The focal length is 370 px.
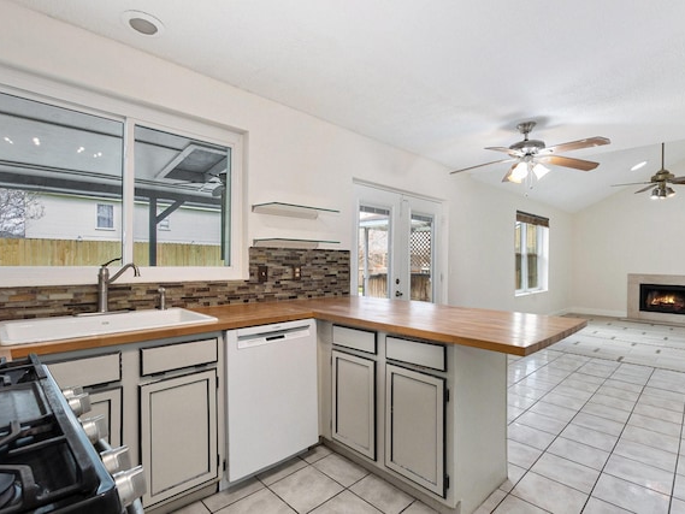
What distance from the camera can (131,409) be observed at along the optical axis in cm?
160

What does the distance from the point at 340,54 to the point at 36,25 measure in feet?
5.15

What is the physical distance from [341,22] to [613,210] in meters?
8.56

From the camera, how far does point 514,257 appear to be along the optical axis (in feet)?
20.2

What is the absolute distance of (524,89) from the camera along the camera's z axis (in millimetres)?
2689

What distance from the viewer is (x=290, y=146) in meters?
2.93

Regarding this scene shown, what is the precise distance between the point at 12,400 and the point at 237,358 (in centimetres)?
120

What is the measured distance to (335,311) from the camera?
230 cm

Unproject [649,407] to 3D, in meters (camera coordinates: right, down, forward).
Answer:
(2.60, 1.27, 3.17)

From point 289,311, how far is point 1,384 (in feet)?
4.87

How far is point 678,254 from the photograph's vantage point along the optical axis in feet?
24.1

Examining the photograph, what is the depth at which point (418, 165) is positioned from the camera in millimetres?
4165

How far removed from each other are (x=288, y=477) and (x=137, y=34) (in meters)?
2.60

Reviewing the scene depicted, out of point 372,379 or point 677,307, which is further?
point 677,307

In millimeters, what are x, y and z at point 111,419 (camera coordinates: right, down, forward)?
(-982, 690, 1544)

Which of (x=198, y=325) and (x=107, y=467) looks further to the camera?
(x=198, y=325)

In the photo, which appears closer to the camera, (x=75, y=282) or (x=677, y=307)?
(x=75, y=282)

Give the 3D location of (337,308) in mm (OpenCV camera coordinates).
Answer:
(-34, 340, 2418)

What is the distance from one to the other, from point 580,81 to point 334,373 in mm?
2575

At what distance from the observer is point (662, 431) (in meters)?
2.73

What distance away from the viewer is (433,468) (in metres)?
1.77

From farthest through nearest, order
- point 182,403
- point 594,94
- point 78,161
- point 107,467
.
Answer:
point 594,94, point 78,161, point 182,403, point 107,467

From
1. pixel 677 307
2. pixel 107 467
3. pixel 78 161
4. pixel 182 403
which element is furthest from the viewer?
pixel 677 307
